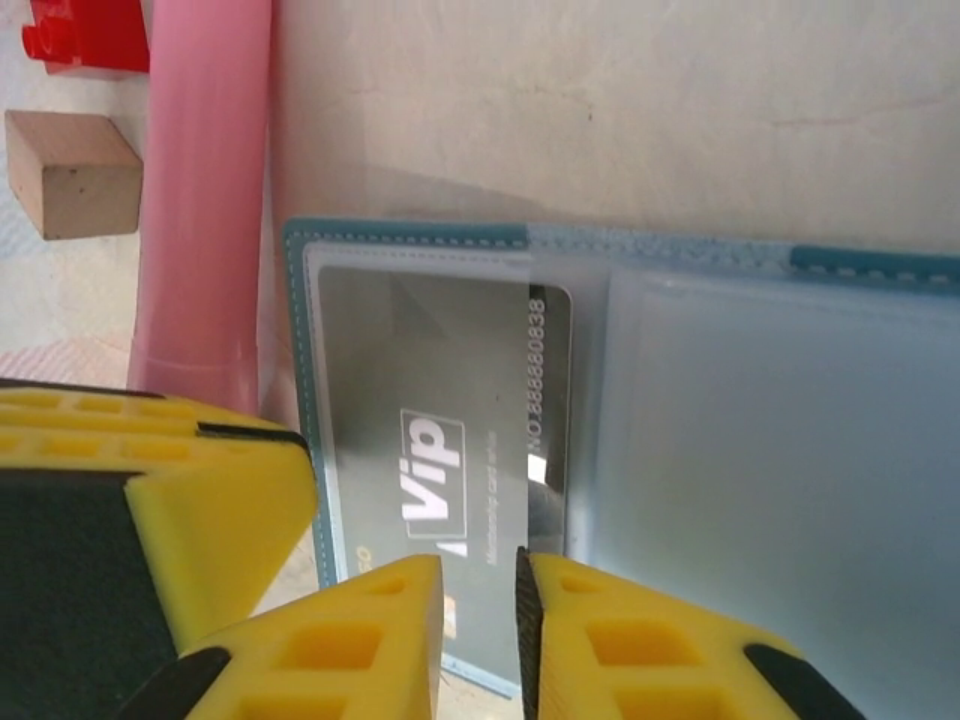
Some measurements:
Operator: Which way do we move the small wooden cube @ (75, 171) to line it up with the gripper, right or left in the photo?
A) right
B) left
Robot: A
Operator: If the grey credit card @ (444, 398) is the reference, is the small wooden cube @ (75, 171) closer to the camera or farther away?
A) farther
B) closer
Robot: A
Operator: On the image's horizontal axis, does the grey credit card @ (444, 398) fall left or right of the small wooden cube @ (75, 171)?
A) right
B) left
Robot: A
